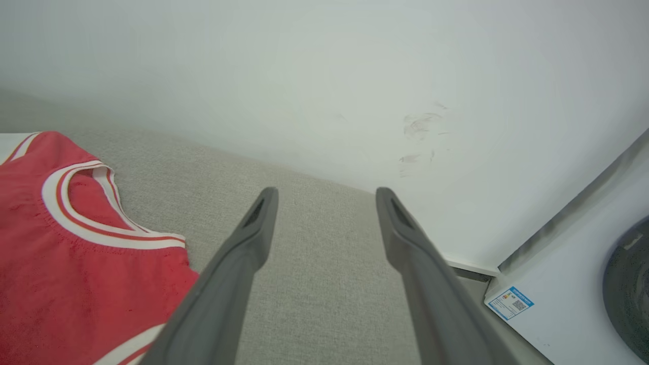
Along the optical axis, what's the offset from the white wall seen at [324, 75] to the point at [575, 159] in mm? Answer in a sentence.
Measured from the camera, the point at [575, 159] sits behind the white wall seen at [324, 75] by 91 mm.
camera to the white appliance seen at [567, 283] distance pls
I need it in mm. Answer in a sentence.
From the lens, the white appliance seen at [567, 283] is about 651 mm away.
I'm trying to figure out if the point at [314, 248] or the point at [564, 66] is closer to the camera. Which? Answer in a sentence.
Comparing the point at [314, 248] with the point at [564, 66], the nearer to the camera is the point at [314, 248].
I'd like to know which is nearer the camera: the point at [460, 180] or the point at [224, 73]. Answer in a sentence.
Of the point at [460, 180] and the point at [224, 73], the lower depth value goes to the point at [224, 73].
Work out which of the point at [355, 44] and the point at [532, 341] is closer to the camera. Answer in a sentence.
The point at [355, 44] and the point at [532, 341] differ in depth, and the closer of them is the point at [355, 44].
need distance the white appliance seen at [567, 283] to the point at [575, 159]
I need it in mm. Answer in a sentence.
In the real scene, the white appliance seen at [567, 283] and the point at [575, 159] are separated by 344 mm, point to point.
